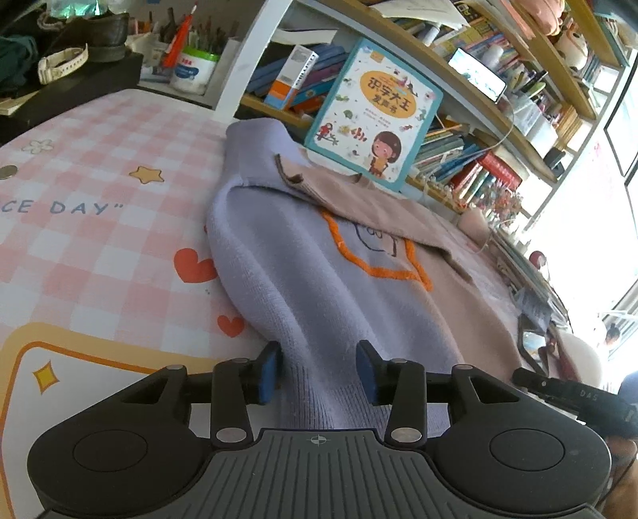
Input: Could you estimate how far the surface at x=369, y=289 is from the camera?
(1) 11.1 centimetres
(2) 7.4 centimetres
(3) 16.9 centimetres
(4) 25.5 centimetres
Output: 4
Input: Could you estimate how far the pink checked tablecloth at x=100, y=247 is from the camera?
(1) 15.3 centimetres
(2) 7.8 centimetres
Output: 1
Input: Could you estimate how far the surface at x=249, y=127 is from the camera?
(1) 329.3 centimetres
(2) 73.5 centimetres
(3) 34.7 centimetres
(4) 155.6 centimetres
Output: 3
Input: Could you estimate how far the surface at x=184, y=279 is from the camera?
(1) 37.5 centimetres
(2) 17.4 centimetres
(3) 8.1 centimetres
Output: 2
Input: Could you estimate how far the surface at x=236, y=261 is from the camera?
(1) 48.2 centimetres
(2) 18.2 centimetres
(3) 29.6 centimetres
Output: 2
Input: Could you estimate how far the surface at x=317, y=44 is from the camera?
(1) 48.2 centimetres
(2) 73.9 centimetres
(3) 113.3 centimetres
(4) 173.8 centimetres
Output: 1
